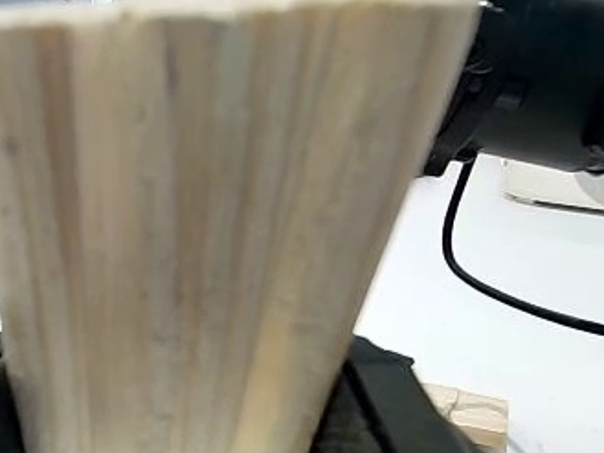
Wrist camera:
the upright leg located at column 208, row 323 range from camera: 6.0 cm
distant one of point column 245, row 55, point column 520, row 68: point column 520, row 68
the upright leg located at column 208, row 323 ↔ point column 296, row 33 distance: 2.9 cm
point column 491, row 77 depth value: 18.4 cm
point column 63, row 22 depth (from camera): 5.0 cm
d(point column 41, row 255, point column 520, row 68): 16.2 cm
3D dist point column 63, row 22 to point column 245, row 55: 1.6 cm
point column 311, row 332 z distance from camera: 6.4 cm
